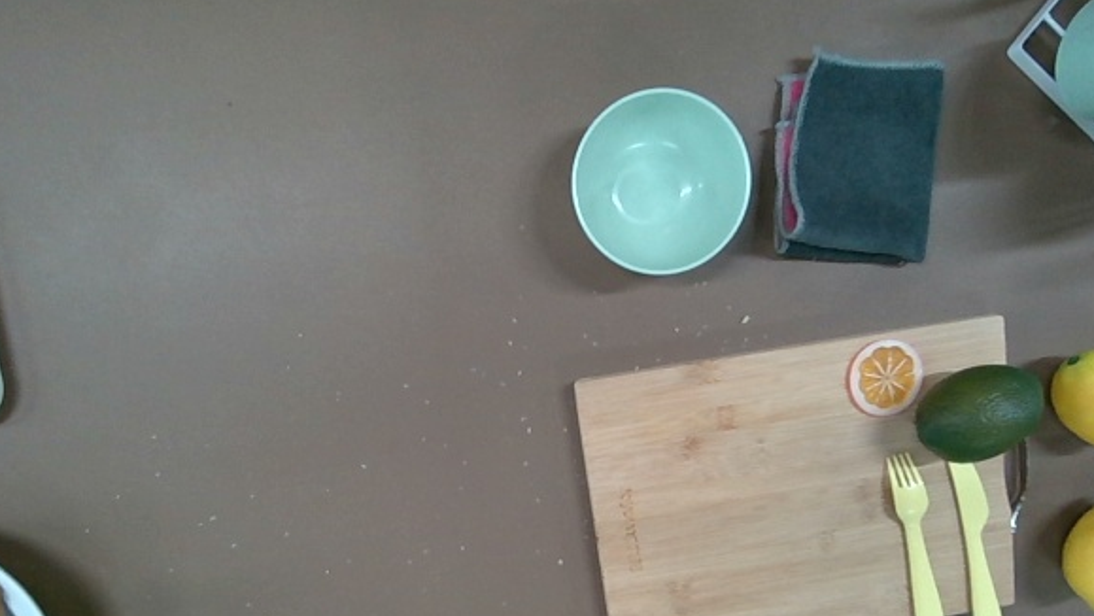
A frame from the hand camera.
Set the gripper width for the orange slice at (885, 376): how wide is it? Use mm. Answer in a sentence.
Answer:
It's about 54 mm across.
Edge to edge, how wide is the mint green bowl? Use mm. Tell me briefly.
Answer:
Somewhere near 119 mm.
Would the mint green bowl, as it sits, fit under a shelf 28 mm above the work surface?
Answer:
no
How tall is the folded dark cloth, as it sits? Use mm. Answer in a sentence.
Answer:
It stands 44 mm high.
